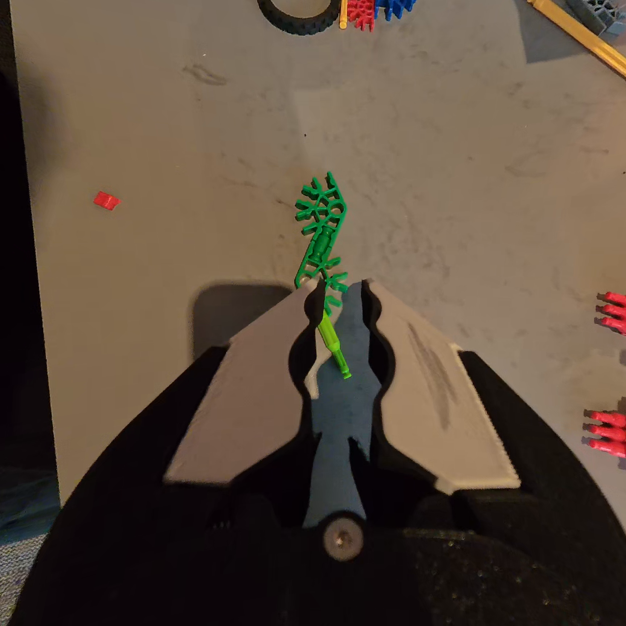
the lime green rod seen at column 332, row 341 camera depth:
5.9 inches
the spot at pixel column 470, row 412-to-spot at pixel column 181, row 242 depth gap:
3.7 inches
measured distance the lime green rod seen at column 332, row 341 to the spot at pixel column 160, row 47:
6.8 inches
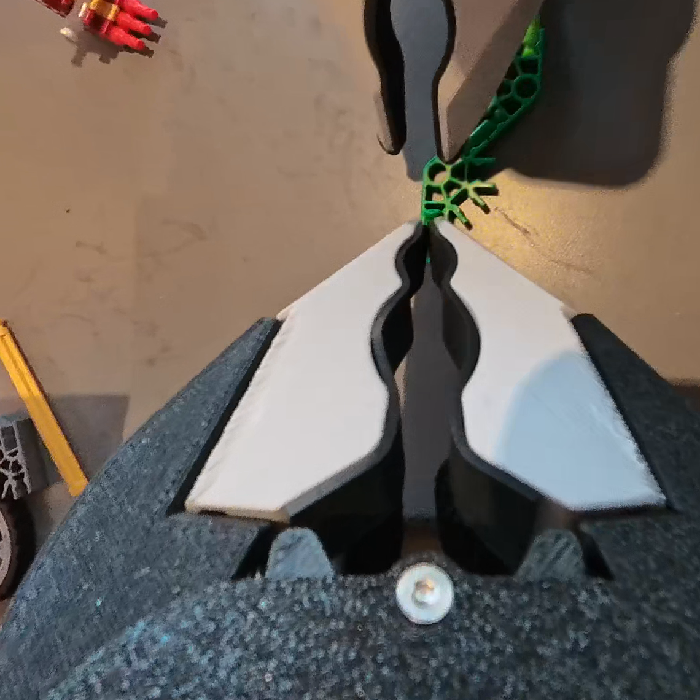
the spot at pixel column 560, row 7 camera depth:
5.3 inches
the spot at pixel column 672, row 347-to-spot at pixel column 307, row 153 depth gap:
1.7 inches
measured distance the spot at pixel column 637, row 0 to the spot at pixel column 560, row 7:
0.9 inches
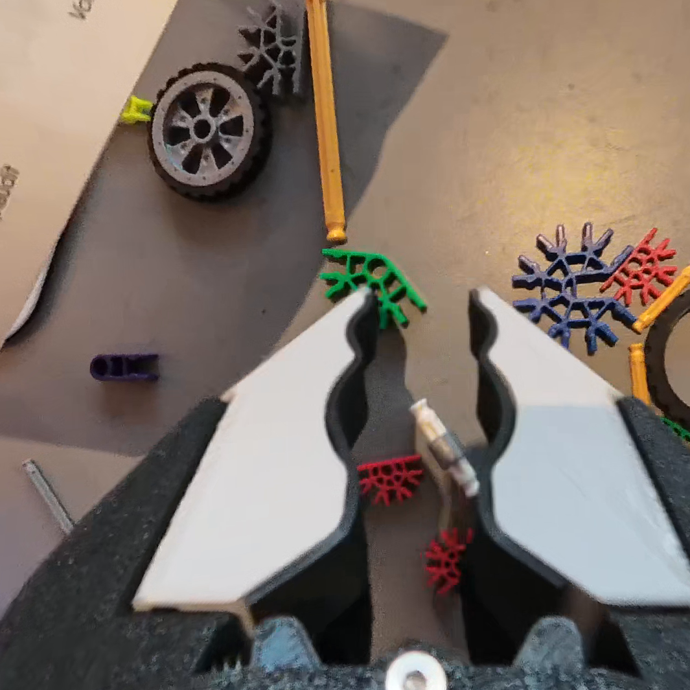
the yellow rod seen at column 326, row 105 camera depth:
6.8 inches
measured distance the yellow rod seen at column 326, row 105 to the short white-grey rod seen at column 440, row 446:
4.5 inches
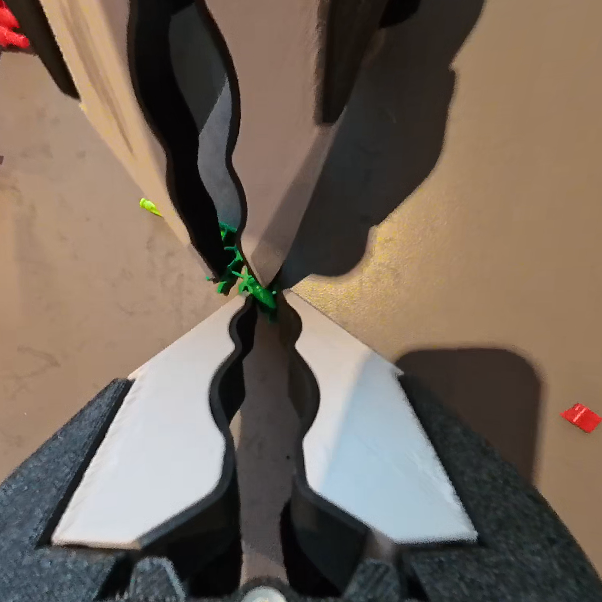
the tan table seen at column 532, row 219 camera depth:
5.6 inches
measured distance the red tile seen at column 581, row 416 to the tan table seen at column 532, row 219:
2.5 inches
